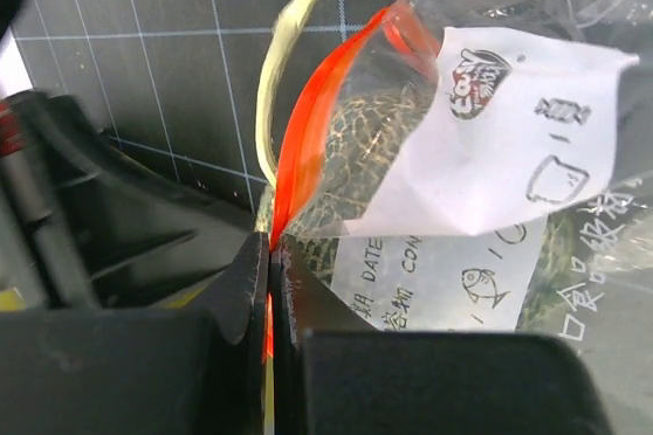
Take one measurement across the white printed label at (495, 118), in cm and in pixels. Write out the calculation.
True span ≈ 7.0 cm
Opposite edges: (473, 234), (512, 30)
Span in the image = √((512 - 473)² + (234 - 30)²) = 208 px
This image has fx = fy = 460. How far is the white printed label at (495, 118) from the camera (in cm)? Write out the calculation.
Depth = focal length · true span / span in the image = 460 · 7.0 / 208 = 15.5 cm
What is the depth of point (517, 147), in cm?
14.1
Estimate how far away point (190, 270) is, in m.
0.21
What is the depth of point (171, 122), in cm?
40.1
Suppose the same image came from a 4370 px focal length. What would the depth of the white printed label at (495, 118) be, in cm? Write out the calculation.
Depth = focal length · true span / span in the image = 4370 · 7.0 / 208 = 147.1 cm
